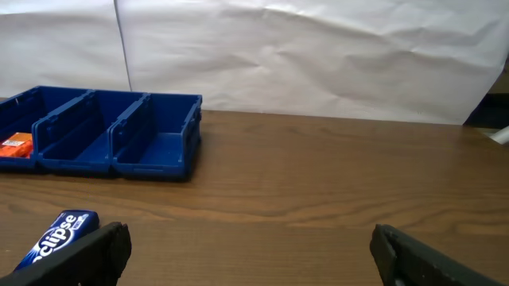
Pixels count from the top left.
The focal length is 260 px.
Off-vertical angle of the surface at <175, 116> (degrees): 1
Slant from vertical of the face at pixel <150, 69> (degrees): 0
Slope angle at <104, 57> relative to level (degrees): 89
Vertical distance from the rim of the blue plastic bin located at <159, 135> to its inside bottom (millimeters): 80
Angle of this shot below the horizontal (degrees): 30
